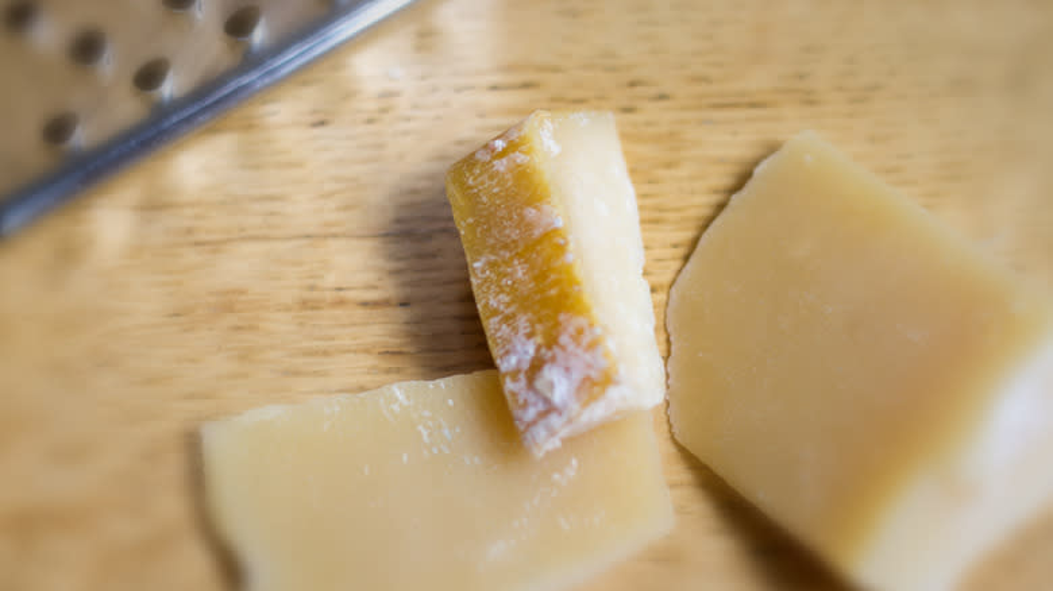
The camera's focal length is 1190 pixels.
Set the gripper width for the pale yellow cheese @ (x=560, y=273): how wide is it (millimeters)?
~27 millimeters
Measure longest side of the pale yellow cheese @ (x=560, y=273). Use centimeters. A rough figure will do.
~5 centimeters
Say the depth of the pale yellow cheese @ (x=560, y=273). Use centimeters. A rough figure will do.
~18 centimeters
